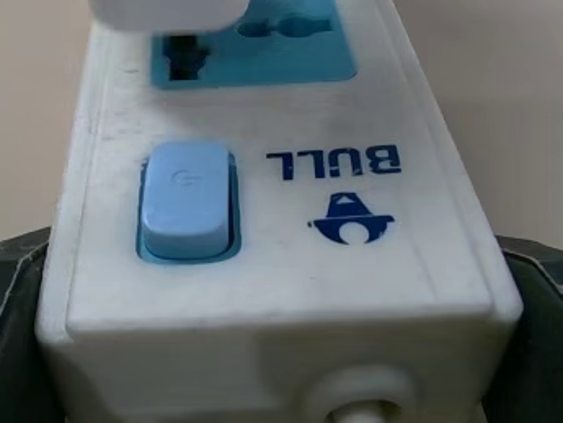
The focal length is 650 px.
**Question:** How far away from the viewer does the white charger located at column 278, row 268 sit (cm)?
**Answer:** It's roughly 7.5 centimetres from the lens.

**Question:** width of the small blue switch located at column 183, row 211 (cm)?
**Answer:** Just about 1.1 centimetres.

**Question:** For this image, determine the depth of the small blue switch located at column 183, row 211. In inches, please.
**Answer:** The camera is 3.0 inches from the small blue switch located at column 183, row 211.

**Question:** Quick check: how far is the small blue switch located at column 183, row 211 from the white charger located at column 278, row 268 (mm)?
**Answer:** I'd say 13 millimetres.

